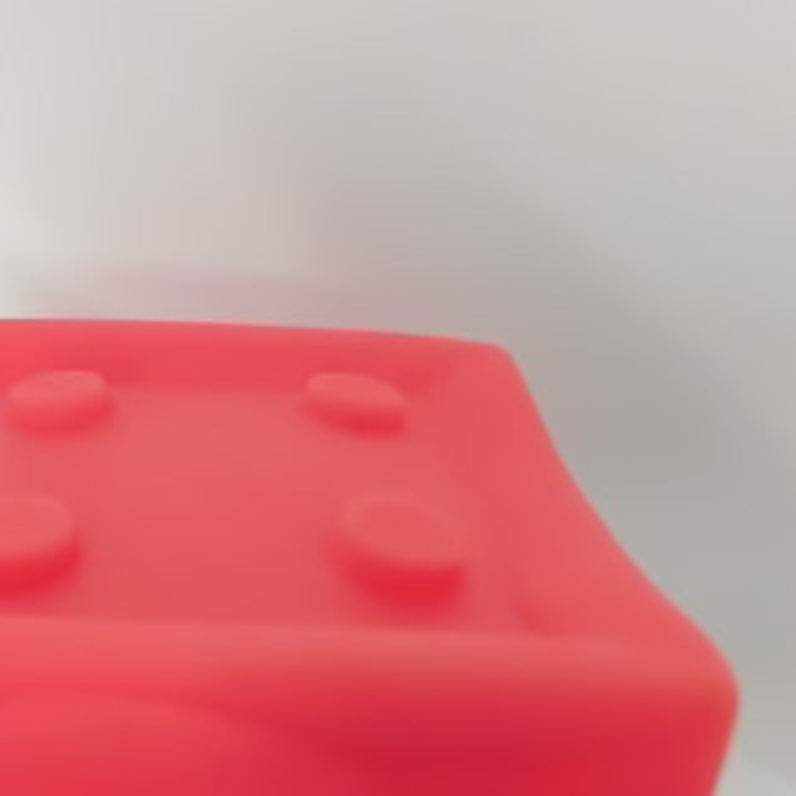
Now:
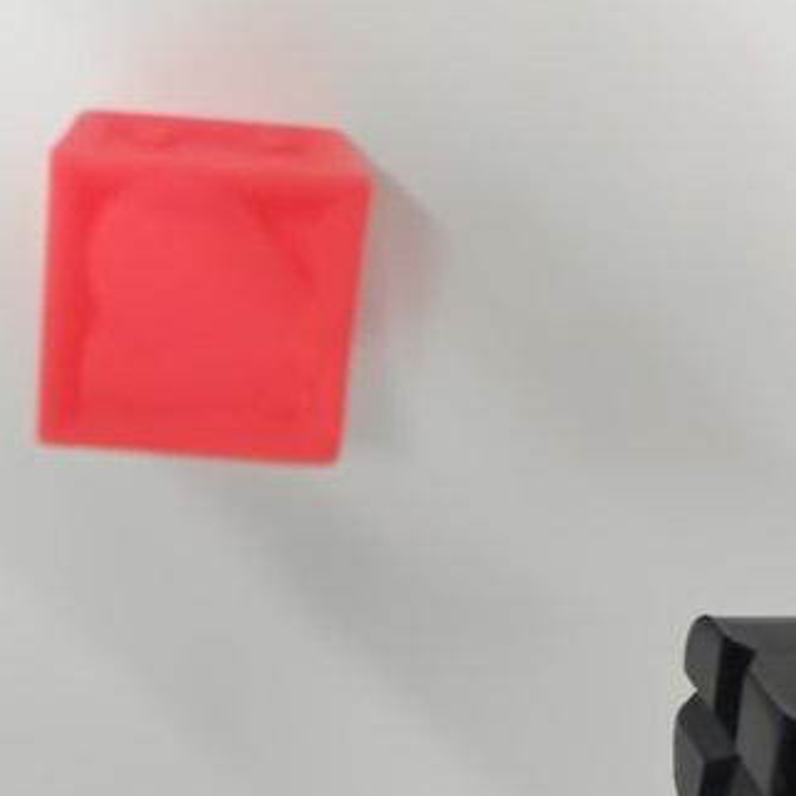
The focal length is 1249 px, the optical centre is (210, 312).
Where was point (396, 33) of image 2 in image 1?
[567, 91]
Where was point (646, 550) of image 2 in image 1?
out of view
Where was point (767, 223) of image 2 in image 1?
out of view
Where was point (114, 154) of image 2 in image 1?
[12, 391]
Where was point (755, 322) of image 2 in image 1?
out of view
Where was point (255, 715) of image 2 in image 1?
out of view
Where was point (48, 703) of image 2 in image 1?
out of view
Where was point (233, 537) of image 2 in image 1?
out of view
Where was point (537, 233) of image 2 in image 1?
out of view
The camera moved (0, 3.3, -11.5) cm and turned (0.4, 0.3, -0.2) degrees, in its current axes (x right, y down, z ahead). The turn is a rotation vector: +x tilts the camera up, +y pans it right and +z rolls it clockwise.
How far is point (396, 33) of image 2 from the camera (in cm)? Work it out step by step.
In image 1: (567, 91)
Lens distortion: small
Corrected for the turn = (567, 91) rotated by (-0.4, -0.3, 0.2) degrees = (560, 102)
Parallax in x = 560 - 396 = 164 px
Pixels from centre = 560 - 210 = 350 px
Depth = (focal length · move right - pixels from centre · move ahead) / parallax = (1249 · 0 - 350 · (-11.5)) / 164 = (0 - (-4025)) / 164 = 4025 / 164 = 24.5 cm
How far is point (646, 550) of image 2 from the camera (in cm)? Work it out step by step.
In image 1: out of view, so can't triangulate
Estimated depth ≈ 28.4 cm
